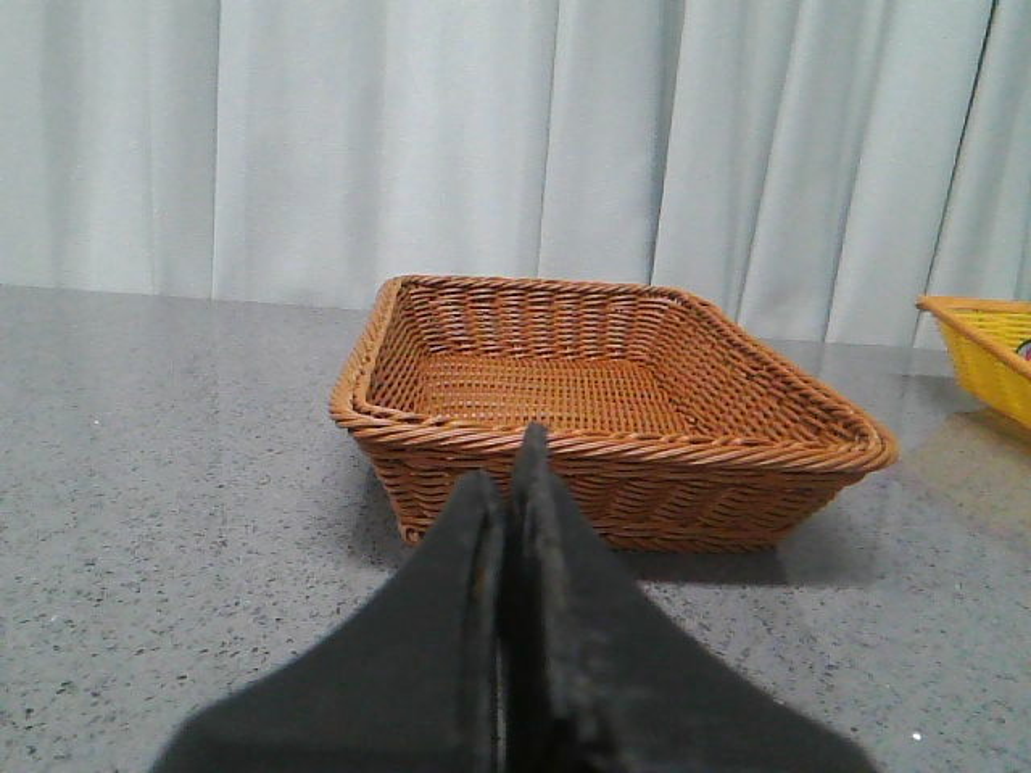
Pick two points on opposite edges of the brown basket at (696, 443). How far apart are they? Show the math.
True size ≈ 23.8 cm
Opposite edges: (330, 405), (878, 425)
Apparent size = sqrt((878 - 330)^2 + (425 - 405)^2) = 548 px
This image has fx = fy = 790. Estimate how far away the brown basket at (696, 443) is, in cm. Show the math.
Distance = focal length * true size / apparent size = 790 * 23.8 / 548 = 34.3 cm
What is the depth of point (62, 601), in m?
0.29
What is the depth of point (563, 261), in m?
0.79
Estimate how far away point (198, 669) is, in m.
0.26
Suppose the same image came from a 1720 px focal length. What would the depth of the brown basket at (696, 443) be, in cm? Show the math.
Distance = focal length * true size / apparent size = 1720 * 23.8 / 548 = 74.7 cm
